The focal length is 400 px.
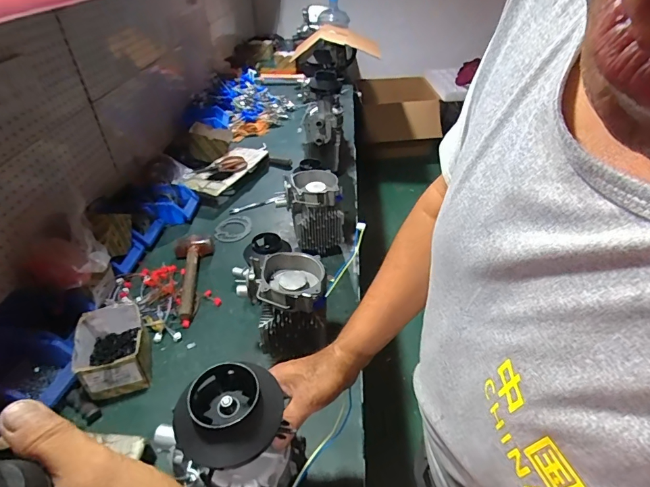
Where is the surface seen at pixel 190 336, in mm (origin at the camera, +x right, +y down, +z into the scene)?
(-292, 203, 857)

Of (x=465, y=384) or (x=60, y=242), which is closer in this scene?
(x=465, y=384)

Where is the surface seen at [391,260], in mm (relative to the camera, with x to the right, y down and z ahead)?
(81, 20, 482)

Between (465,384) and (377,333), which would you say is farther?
(377,333)

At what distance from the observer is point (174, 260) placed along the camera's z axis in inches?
42.29

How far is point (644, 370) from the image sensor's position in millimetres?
151

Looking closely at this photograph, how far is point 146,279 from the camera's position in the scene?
0.990 meters

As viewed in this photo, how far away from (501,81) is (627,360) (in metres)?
0.189

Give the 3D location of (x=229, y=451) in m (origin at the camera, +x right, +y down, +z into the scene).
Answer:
(-0.087, 0.190, 0.361)

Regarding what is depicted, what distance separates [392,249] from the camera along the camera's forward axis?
0.485 meters

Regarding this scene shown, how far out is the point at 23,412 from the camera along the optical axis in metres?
0.218

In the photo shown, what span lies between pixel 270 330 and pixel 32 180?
69.9 cm

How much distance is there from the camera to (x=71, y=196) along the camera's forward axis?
1.064 metres

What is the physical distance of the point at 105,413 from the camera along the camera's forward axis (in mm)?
725

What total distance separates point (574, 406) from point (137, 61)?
5.673ft

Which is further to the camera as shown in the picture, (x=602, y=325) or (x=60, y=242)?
(x=60, y=242)

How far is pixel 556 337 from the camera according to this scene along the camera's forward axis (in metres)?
0.191

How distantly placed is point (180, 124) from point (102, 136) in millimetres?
373

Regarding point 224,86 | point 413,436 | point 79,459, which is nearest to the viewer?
point 79,459

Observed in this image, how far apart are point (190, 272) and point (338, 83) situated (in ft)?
2.472

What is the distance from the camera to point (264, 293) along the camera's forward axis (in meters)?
0.681

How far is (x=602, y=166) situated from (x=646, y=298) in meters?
0.057

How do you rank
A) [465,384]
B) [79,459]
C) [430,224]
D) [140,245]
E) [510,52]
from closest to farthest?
1. [79,459]
2. [510,52]
3. [465,384]
4. [430,224]
5. [140,245]
